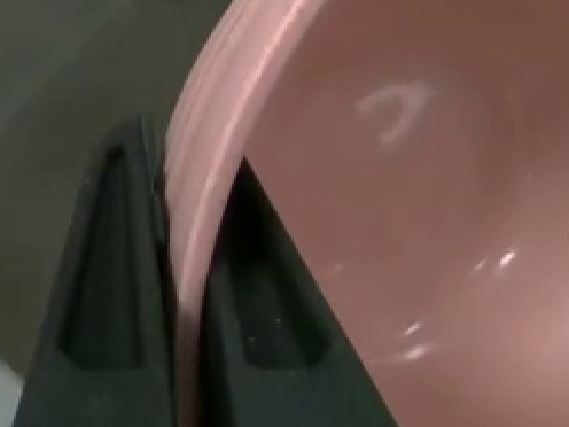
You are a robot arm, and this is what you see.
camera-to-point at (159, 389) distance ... 7.4 centimetres
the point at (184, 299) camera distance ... 8.4 centimetres
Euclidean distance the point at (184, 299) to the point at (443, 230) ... 9.6 centimetres
